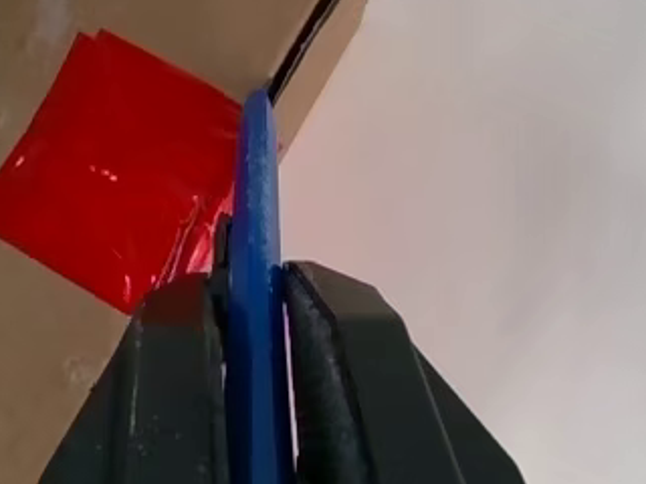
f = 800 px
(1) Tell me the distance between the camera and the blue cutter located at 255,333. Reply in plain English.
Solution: In this image, the depth of the blue cutter located at 255,333 is roughly 8.4 centimetres.
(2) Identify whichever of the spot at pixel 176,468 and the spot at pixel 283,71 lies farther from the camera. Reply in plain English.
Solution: Between the spot at pixel 176,468 and the spot at pixel 283,71, the one lying at greater depth is the spot at pixel 283,71.
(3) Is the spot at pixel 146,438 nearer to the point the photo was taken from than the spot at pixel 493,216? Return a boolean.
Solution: True
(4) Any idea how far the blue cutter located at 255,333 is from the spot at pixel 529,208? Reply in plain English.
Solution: The distance separating the blue cutter located at 255,333 and the spot at pixel 529,208 is roughly 12.9 centimetres.
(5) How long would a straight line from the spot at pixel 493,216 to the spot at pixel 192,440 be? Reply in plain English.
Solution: The direct distance between the spot at pixel 493,216 and the spot at pixel 192,440 works out to 14.6 centimetres.
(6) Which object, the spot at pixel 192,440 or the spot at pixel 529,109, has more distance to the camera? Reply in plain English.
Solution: Depth comparison of the spot at pixel 192,440 and the spot at pixel 529,109: the farther is the spot at pixel 529,109.
